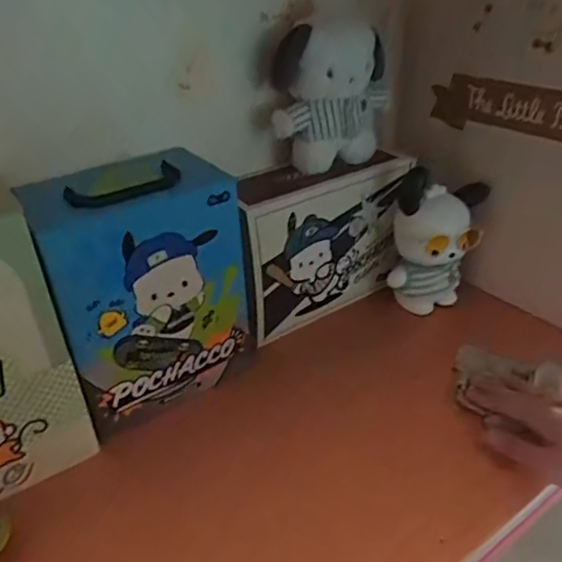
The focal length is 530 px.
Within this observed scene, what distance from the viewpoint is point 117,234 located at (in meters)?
0.48

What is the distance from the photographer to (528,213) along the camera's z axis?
65.9 centimetres

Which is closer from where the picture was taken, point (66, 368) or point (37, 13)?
point (66, 368)

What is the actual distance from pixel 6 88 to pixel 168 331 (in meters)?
0.50

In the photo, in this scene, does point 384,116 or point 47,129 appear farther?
point 47,129

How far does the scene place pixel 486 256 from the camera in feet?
2.26

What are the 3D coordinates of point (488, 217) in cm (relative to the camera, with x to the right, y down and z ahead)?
(26.4, -8.0, 68.1)

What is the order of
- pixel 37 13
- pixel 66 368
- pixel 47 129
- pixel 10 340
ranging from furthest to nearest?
pixel 47 129, pixel 37 13, pixel 66 368, pixel 10 340

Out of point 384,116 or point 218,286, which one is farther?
point 384,116

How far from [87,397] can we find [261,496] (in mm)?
198

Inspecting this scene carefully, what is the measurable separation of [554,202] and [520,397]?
245 millimetres

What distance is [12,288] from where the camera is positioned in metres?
0.43

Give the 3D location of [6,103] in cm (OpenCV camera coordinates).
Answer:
(-41.1, -26.5, 79.8)

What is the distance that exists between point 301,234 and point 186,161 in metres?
0.16

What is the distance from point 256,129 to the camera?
0.68 metres

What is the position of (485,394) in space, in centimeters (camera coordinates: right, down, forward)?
(22.0, 12.2, 57.3)

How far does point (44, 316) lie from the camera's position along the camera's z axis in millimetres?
454

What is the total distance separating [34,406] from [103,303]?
11.0 cm

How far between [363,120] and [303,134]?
7.5cm

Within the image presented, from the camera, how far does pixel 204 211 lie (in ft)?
1.68

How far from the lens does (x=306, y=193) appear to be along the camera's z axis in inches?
24.07

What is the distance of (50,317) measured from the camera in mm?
459

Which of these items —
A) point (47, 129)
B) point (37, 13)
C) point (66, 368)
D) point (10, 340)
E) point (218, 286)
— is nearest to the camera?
point (10, 340)
